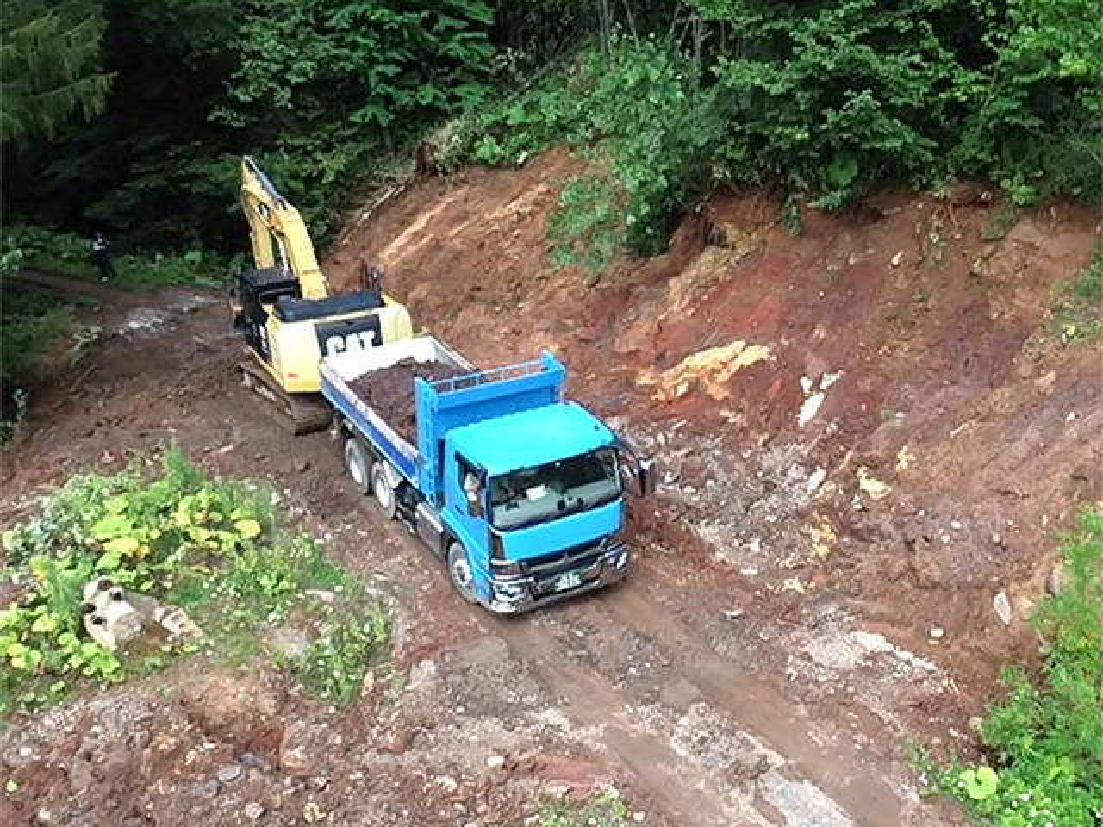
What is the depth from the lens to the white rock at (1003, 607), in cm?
1174.2
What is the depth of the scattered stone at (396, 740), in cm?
1112.5
